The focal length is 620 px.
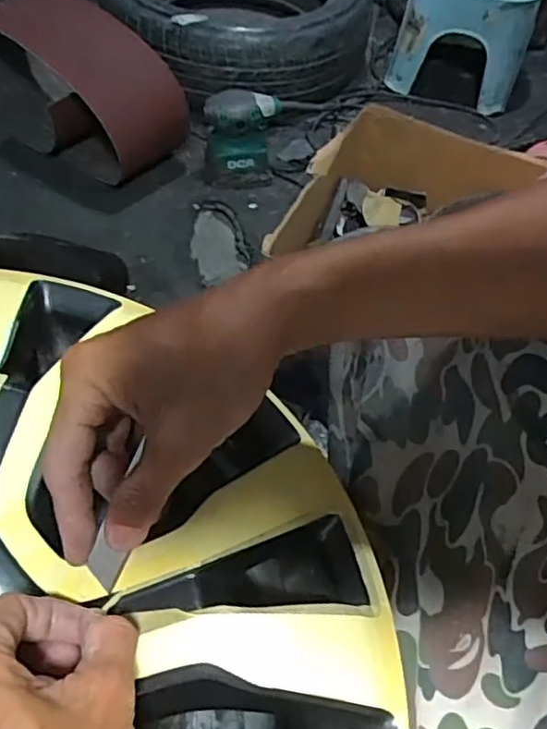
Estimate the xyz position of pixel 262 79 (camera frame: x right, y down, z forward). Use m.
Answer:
(-0.019, -0.513, 1.133)

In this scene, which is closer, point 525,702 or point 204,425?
point 204,425

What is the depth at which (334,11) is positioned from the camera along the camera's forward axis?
115.9cm

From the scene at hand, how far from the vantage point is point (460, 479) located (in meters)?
0.372

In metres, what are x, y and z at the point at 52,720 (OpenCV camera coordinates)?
(-0.073, 0.117, 0.199)

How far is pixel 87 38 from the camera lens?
0.922 metres

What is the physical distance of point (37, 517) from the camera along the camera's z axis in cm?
31.9

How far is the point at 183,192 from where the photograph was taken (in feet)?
3.455

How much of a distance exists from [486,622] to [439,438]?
0.355 ft

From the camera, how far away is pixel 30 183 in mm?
1031

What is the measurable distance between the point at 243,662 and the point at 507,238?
0.750ft

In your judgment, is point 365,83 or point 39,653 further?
point 365,83

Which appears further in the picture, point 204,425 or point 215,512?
point 215,512

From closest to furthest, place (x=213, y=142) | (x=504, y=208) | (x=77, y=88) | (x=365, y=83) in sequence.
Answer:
(x=504, y=208), (x=77, y=88), (x=213, y=142), (x=365, y=83)

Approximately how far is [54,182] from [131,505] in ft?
2.997

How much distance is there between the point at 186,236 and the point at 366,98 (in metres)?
0.521

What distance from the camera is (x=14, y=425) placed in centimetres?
34.1

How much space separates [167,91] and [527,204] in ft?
2.681

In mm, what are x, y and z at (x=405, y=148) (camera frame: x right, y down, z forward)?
(191, -312, 906)

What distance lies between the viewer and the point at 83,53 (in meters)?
0.923

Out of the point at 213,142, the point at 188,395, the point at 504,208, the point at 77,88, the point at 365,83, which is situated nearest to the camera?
the point at 188,395

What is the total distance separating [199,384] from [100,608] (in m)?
0.126

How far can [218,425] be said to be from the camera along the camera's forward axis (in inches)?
10.47
